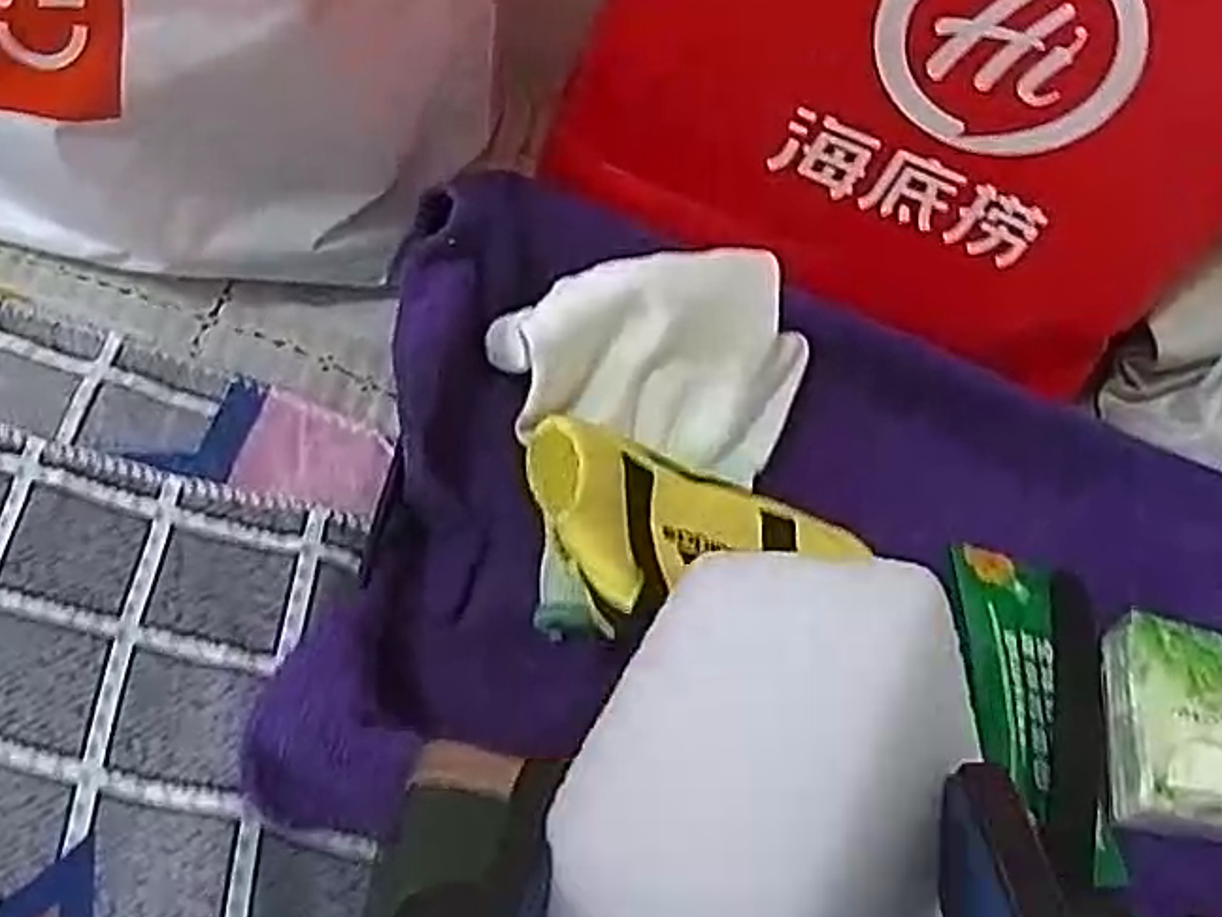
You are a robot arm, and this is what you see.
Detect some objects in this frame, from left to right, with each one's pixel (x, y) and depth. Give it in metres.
yellow packet: [628, 521], 0.299 m
white cloth: [687, 357], 0.337 m
green tissue pack: [1023, 629], 0.400 m

